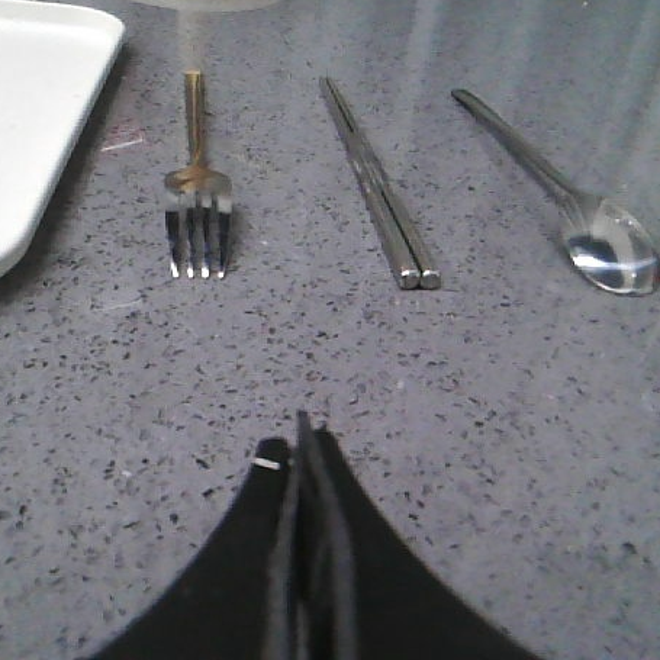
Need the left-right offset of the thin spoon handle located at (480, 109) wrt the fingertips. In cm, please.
9.4 to the right
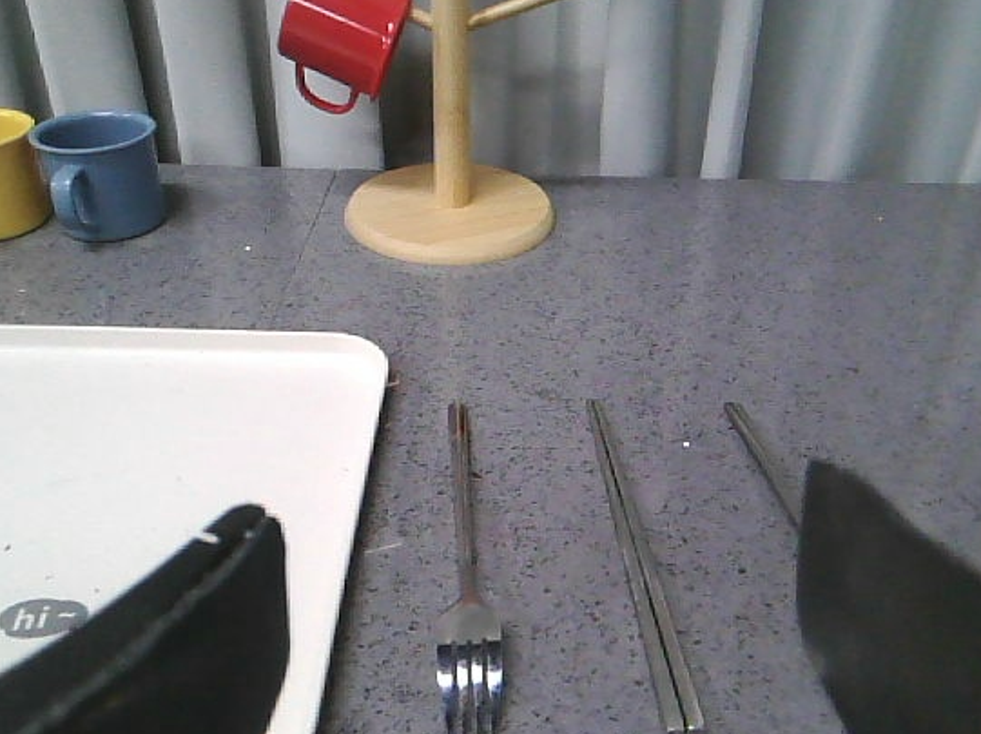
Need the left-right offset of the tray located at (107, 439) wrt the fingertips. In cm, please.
20.6 to the left
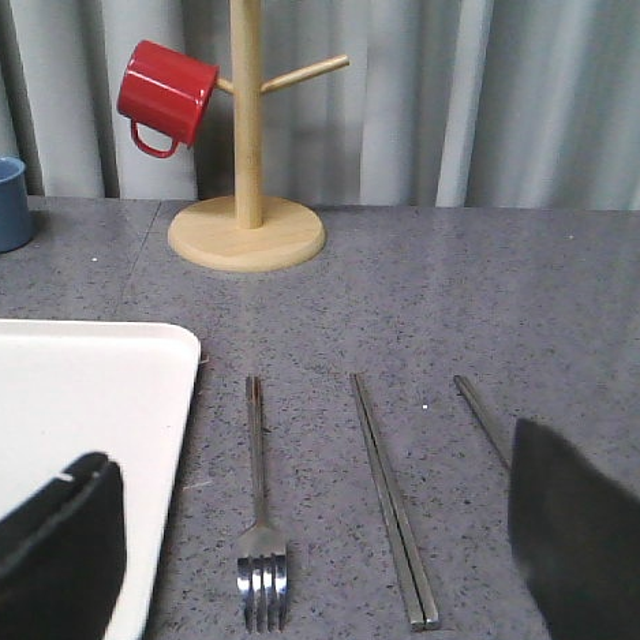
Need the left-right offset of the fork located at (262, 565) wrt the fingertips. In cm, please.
2.7 to the left
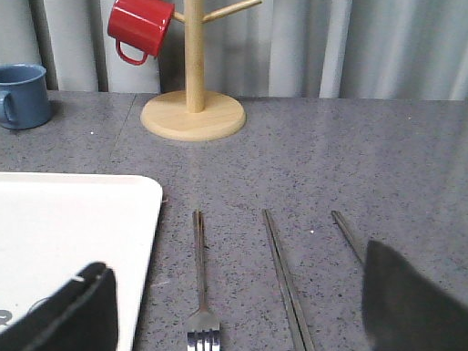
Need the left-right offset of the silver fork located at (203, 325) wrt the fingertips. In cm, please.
2.8 to the left
